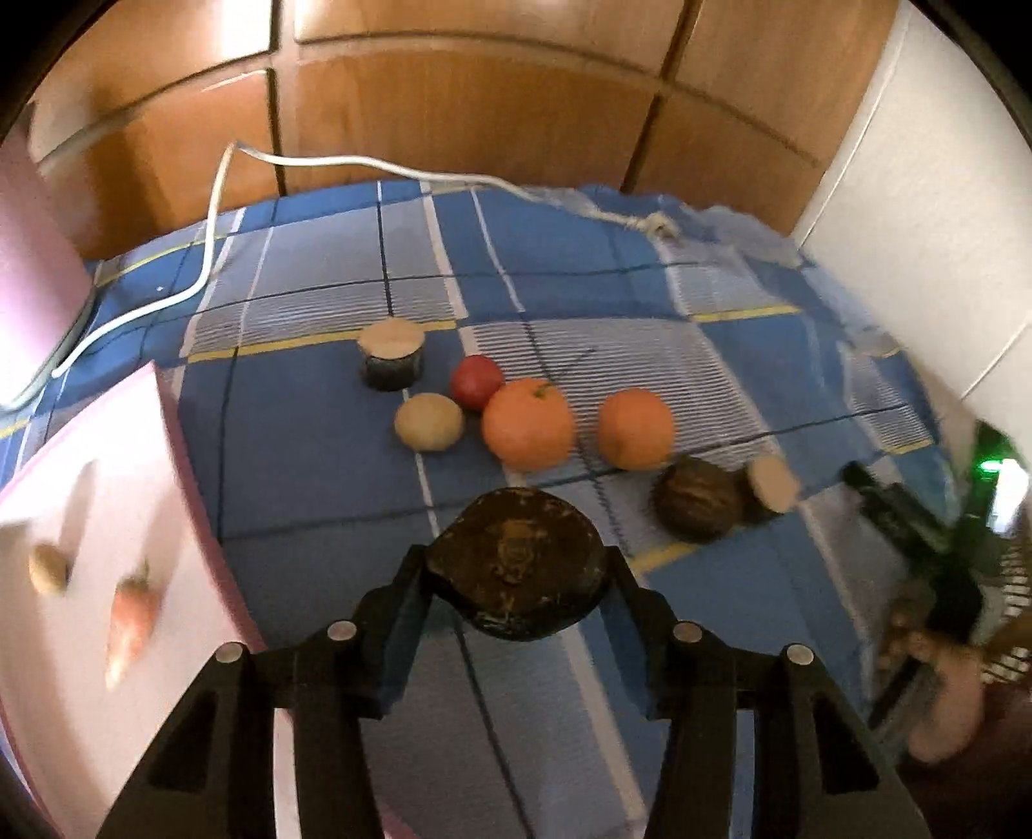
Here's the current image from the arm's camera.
**Question:** How far should the jaws open to grab the orange fruit at pixel (528, 426)?
**Answer:** 4.0 cm

**Question:** How far should the jaws open to grab the small round pale fruit at pixel (427, 423)?
**Answer:** 3.1 cm

**Question:** For my depth test, please say which of the orange fruit at pixel (528, 426) and the blue checked cloth is the farther object.
**Answer:** The orange fruit

